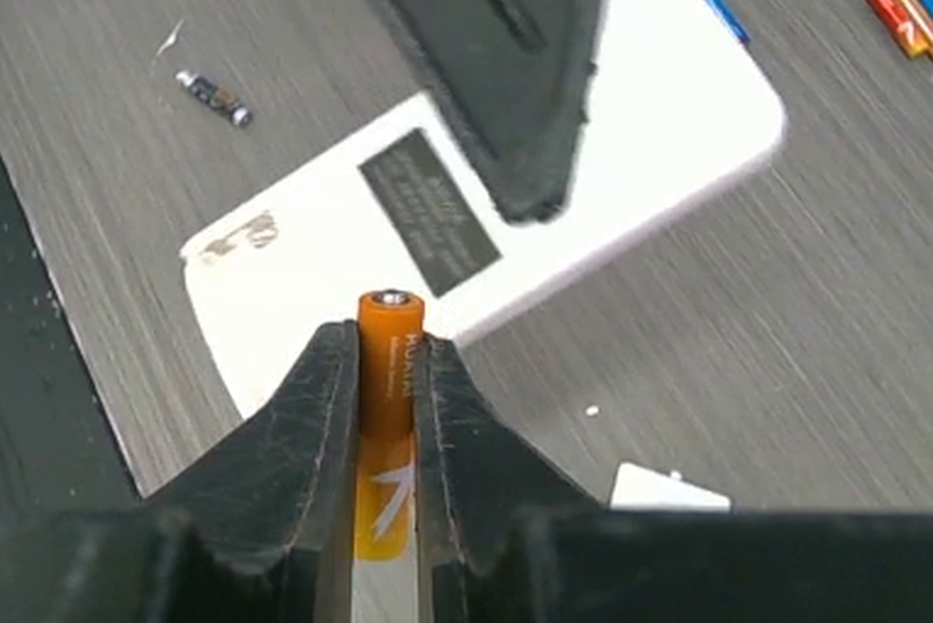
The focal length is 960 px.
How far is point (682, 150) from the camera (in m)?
0.193
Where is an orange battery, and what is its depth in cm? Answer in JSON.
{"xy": [387, 316], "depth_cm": 14.2}
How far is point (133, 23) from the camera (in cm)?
49.5
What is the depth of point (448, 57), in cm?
20.4
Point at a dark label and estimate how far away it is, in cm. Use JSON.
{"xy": [418, 196], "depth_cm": 20.7}
